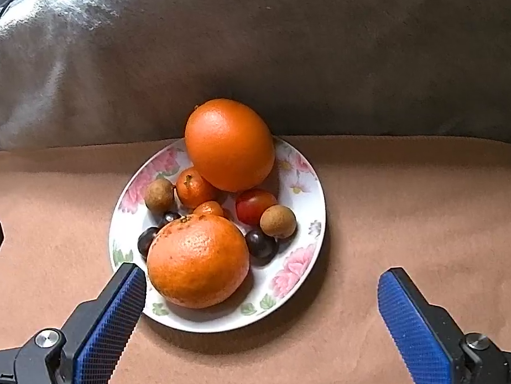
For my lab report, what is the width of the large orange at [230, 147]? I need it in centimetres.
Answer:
6.2
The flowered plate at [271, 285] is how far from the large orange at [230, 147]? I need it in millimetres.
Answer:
103
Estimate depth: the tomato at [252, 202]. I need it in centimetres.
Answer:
26.6
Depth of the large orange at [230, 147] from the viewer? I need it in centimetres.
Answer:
24.5
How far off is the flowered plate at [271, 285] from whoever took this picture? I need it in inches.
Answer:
9.2
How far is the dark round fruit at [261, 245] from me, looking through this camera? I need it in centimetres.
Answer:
25.3
